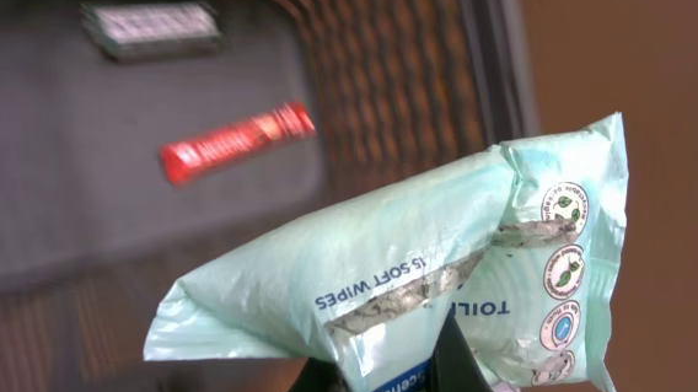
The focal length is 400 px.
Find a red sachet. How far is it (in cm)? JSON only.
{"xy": [192, 155], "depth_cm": 36.7}
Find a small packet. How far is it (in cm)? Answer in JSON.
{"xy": [339, 290], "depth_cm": 6.6}
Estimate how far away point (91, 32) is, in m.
0.328
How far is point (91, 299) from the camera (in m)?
0.315
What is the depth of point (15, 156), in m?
0.294
